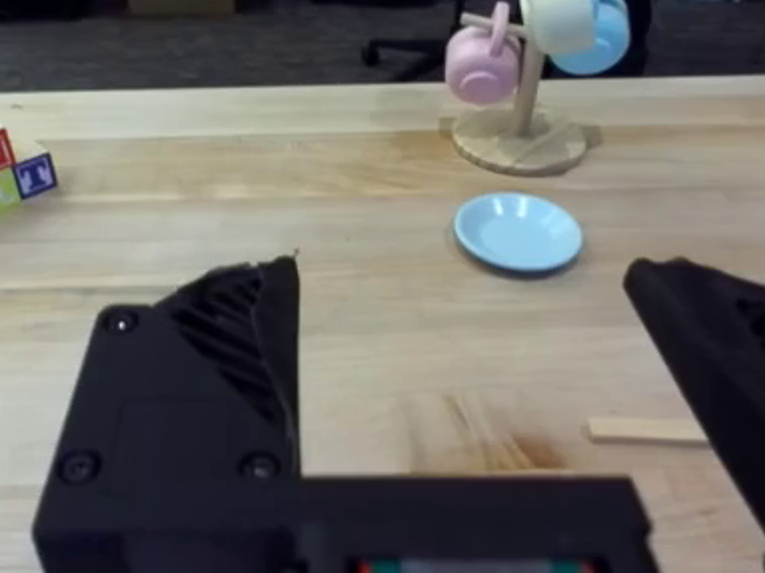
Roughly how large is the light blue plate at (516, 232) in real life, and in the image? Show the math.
True span ≈ 7.9 cm
Edge pixels: (455, 216), (579, 247)
Span in pixels = sqrt((579 - 455)^2 + (247 - 216)^2) = 128 px
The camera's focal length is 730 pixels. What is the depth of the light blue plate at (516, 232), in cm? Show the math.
Distance from the camera = focal length * true span / span in pixels = 730 * 7.9 / 128 = 45.1 cm
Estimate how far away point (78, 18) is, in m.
3.19
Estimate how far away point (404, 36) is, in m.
2.99
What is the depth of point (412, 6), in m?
3.26
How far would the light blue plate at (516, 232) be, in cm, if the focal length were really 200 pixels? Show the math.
Distance from the camera = focal length * true span / span in pixels = 200 * 7.9 / 128 = 12.3 cm
